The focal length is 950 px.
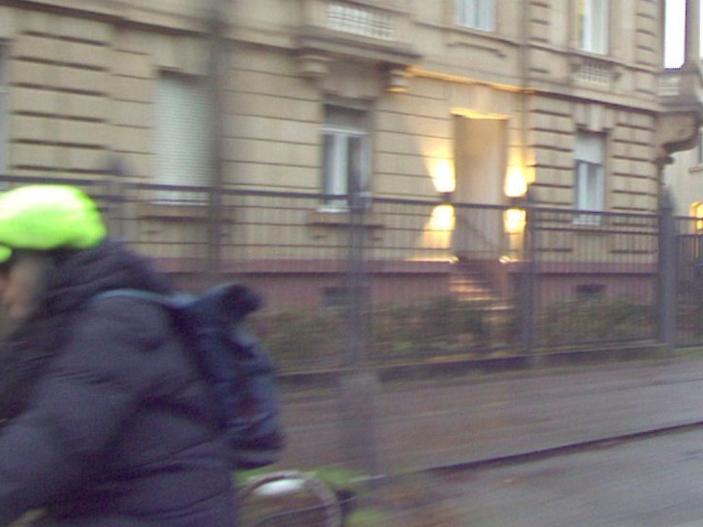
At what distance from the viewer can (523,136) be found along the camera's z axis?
19.2m

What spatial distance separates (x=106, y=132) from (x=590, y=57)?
1072 cm

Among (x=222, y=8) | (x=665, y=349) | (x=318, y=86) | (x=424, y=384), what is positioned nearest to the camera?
(x=222, y=8)

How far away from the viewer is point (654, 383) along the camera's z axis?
1030 cm

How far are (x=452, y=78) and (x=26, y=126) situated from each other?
26.0 ft

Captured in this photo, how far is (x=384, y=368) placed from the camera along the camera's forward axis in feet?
33.4

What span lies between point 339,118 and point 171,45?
341cm

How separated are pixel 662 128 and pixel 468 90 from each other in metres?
5.81

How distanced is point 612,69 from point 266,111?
338 inches

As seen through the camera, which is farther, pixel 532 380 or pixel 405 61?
pixel 405 61

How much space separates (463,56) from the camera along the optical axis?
727 inches

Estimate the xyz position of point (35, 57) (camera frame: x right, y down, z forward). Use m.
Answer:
(-4.36, -2.77, 13.99)

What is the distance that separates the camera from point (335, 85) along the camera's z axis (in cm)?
1686

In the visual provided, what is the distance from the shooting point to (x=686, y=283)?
13254 millimetres

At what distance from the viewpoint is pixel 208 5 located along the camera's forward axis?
15.2 ft

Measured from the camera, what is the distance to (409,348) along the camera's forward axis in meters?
10.5

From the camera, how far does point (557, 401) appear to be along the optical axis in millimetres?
9152

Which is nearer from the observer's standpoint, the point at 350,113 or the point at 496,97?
the point at 350,113

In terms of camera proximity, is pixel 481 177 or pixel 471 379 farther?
pixel 481 177

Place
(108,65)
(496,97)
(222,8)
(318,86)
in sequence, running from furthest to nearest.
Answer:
(496,97), (318,86), (108,65), (222,8)

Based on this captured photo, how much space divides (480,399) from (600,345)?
333 centimetres

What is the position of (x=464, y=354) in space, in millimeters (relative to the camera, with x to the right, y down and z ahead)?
(1382, 1043, 11353)

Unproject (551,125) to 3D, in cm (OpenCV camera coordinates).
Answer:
(419, -278, 1947)
